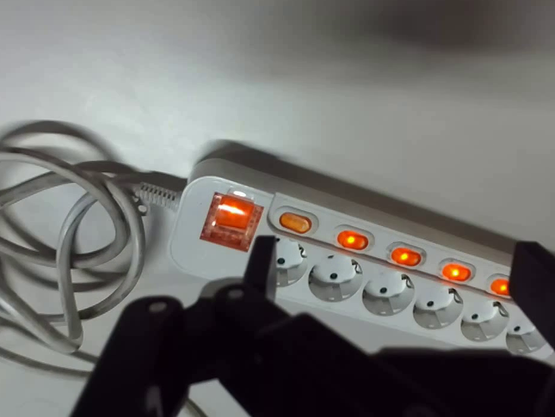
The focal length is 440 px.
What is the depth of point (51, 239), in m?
0.318
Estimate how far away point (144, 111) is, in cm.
28.7
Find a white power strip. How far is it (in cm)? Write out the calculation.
Location: (376, 284)
Edges: (352, 317), (386, 214)
Apparent span = sqrt((386 - 352)**2 + (317 - 214)**2) = 108 px
Physical span ~ 8.1 cm
Depth = focal length * physical span / apparent span = 440 * 8.1 / 108 = 33.0 cm
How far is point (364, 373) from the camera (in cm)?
8.0
